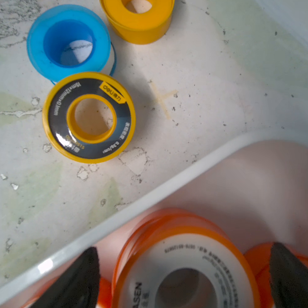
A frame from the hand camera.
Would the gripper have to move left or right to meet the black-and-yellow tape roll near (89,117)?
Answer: The black-and-yellow tape roll near (89,117)? left.
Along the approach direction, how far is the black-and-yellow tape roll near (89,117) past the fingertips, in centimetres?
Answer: About 8.6cm along the axis.
